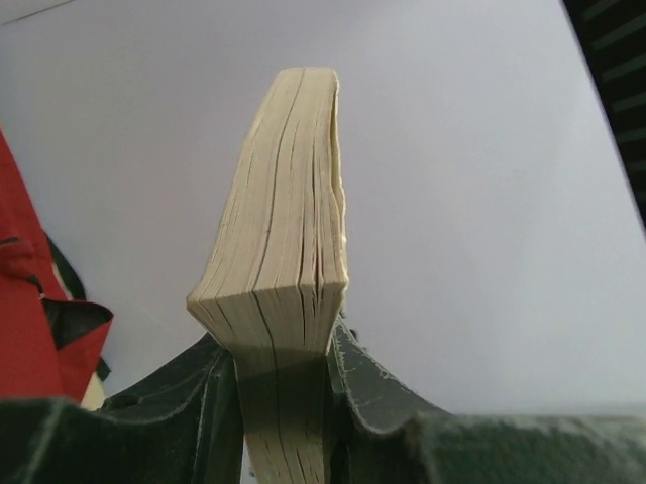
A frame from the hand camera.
Query: Distance of the surface at 529,368 from the lens?
Result: 29.7 in
Query: Can you tell how far the surface at 219,409 is from the camera?
Result: 3.4 in
Query: Which is the more faraway one, the pages at pixel 284,393 or the surface at 349,169?
Result: the surface at 349,169
Query: The surface at 349,169 and the pages at pixel 284,393: distance?
Result: 25.2 in
Query: Tell me the distance from the viewpoint to the surface at 372,262.
Result: 28.8 in
